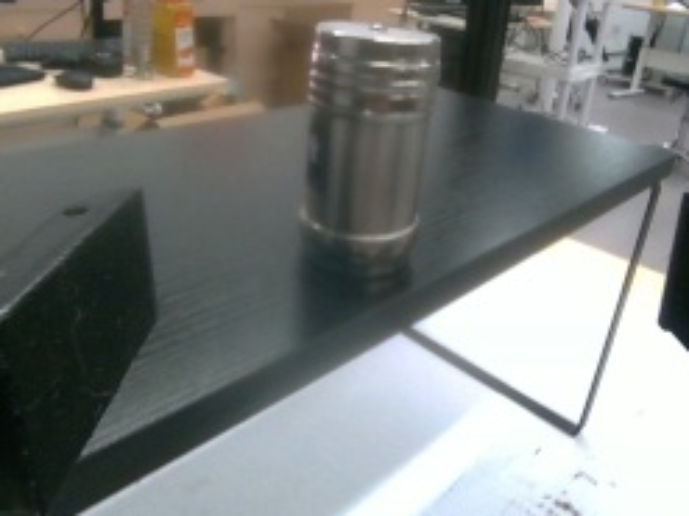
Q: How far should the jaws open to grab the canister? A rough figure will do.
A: approximately 4 cm
